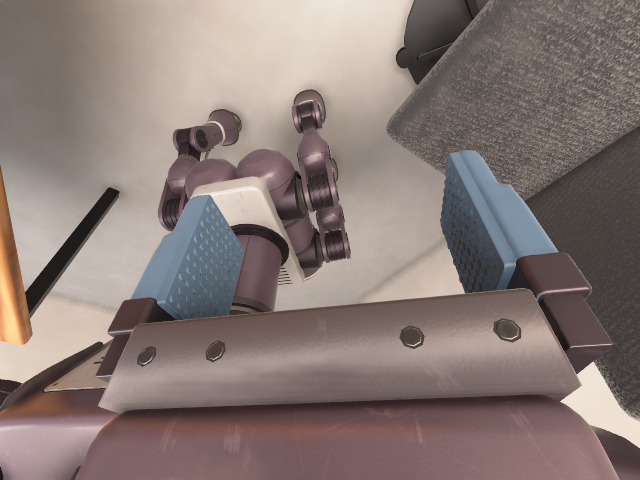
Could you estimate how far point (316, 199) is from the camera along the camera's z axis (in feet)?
2.486

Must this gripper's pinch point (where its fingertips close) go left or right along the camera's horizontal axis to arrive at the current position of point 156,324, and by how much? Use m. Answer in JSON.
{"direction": "left", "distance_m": 0.046}

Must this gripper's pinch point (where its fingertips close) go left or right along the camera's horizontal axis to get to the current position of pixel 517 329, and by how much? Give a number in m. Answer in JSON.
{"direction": "right", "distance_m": 0.033}

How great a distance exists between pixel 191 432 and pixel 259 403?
0.013 m

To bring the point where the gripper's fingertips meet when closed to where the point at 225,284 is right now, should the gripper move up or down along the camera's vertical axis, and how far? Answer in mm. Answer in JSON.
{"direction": "down", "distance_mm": 33}

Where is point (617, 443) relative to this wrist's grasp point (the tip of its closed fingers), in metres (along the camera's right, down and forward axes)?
(0.231, 0.175, 0.105)

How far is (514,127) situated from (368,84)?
1.926 feet

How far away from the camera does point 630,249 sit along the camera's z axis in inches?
22.07

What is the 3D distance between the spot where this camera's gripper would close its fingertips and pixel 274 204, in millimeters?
640

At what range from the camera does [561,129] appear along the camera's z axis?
0.636 metres

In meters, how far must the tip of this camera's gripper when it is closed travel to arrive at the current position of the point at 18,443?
0.450

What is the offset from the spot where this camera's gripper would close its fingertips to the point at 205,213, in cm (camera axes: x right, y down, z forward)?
(-5.0, 0.3, -1.1)

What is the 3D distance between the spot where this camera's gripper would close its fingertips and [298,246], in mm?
756

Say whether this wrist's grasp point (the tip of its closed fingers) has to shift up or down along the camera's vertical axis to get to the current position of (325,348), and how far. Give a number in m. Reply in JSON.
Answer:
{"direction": "down", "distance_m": 0.036}

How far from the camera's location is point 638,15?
0.489 metres

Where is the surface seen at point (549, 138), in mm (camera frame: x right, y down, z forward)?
(503, -222, 651)

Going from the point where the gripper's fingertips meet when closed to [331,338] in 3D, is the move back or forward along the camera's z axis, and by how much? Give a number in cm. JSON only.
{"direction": "back", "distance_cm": 6.7}

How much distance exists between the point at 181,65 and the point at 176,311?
1.207 metres

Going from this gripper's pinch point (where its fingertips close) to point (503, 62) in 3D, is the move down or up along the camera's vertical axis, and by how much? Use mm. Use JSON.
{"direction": "up", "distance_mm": 311}

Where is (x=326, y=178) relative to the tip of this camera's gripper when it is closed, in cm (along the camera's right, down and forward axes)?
(1.2, -14.2, 62.3)
